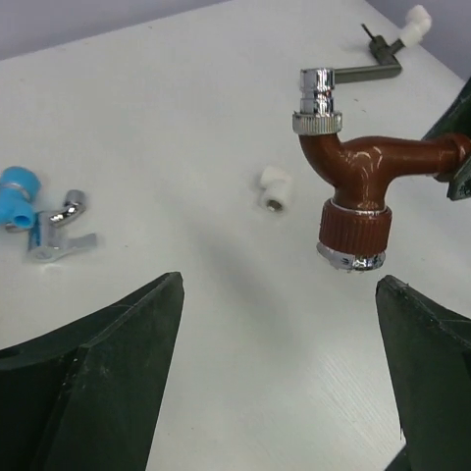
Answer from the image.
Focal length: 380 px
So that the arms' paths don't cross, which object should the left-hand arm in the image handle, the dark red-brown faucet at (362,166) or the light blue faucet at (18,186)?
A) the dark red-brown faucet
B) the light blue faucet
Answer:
B
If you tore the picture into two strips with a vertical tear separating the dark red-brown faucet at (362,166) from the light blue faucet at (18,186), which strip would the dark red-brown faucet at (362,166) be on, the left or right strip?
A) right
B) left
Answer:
A
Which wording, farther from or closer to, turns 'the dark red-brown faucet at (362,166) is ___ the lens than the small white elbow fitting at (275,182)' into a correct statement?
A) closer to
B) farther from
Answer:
A
